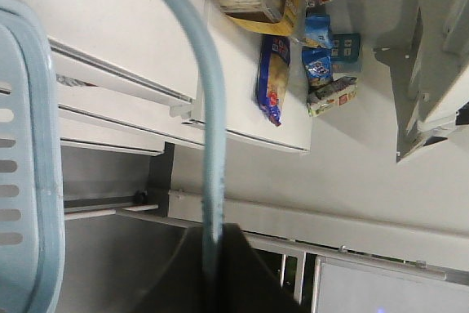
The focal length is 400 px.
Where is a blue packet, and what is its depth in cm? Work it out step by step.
Pixel: (315, 58)
Edge pixels: (304, 69), (331, 67)
Span in the image = sqrt((331 - 304)**2 + (69 - 67)**2) = 27 px
Physical span ~ 7.8 cm
Depth = focal length * physical span / span in the image = 400 * 7.8 / 27 = 115.6 cm
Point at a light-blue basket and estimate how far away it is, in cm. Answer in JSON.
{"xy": [11, 183], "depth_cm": 26.8}
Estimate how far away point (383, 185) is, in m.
1.40
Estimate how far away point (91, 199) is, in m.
1.47
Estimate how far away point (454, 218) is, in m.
1.31
